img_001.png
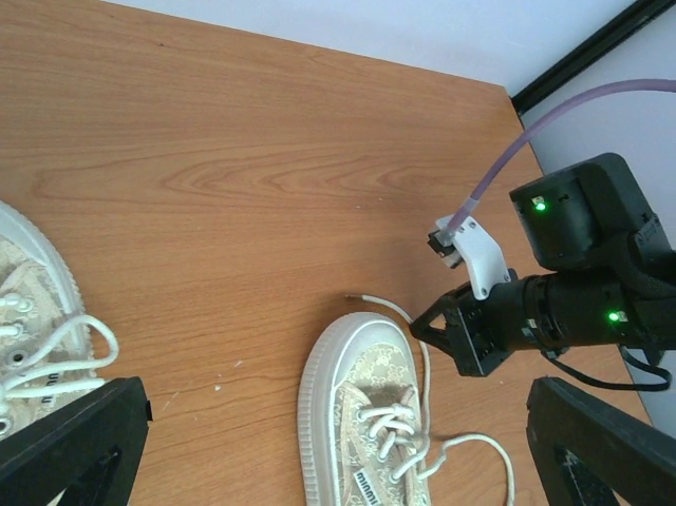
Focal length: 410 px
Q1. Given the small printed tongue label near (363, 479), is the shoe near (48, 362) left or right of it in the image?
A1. left

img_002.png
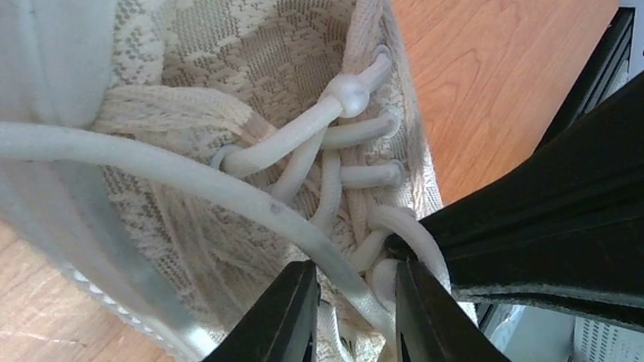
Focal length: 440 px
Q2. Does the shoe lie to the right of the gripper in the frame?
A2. no

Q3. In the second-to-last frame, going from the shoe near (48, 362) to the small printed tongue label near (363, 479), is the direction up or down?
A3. down

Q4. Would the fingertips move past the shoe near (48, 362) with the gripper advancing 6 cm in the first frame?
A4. no

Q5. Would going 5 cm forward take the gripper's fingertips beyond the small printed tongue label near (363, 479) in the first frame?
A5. no

